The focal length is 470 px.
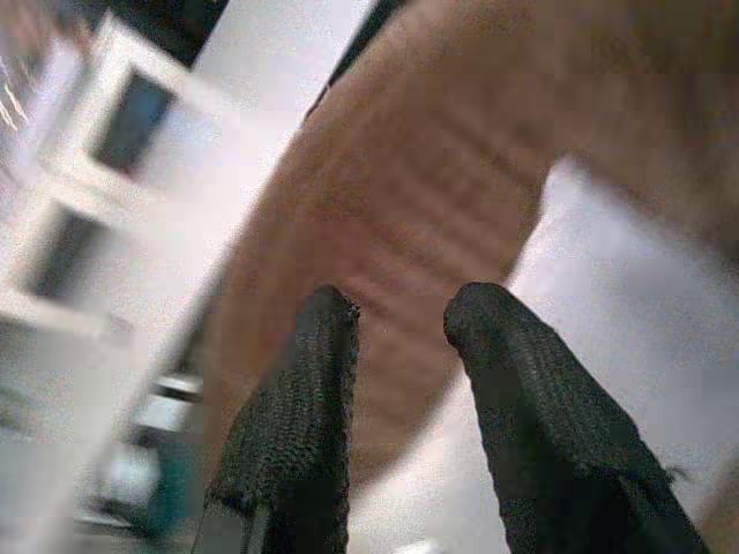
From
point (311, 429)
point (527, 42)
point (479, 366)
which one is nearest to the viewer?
point (311, 429)

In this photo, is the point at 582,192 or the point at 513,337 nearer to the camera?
the point at 513,337

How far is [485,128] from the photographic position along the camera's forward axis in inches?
15.89

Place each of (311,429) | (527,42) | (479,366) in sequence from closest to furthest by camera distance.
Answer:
1. (311,429)
2. (479,366)
3. (527,42)

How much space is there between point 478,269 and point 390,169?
0.12 metres

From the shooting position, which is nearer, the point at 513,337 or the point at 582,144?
the point at 513,337

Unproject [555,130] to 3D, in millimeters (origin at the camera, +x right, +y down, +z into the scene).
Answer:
(153, -121, 393)

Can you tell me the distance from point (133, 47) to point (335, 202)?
0.82 m

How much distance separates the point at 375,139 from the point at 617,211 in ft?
0.69

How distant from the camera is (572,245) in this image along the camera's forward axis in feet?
1.23

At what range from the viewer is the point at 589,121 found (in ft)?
1.26

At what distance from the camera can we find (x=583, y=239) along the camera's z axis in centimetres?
37.3

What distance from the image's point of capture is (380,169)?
1.404 ft

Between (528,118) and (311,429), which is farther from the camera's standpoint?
(528,118)

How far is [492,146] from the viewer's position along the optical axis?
0.41m

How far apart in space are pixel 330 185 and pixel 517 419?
1.276 ft

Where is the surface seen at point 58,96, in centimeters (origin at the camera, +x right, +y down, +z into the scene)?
(-64.7, -36.9, 96.2)

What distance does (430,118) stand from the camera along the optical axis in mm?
410

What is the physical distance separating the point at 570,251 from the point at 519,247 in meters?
0.07

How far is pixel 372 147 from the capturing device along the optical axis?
1.399ft

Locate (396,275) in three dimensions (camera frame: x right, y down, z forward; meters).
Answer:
(0.022, 0.000, 0.446)

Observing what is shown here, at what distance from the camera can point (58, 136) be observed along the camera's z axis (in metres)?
0.98
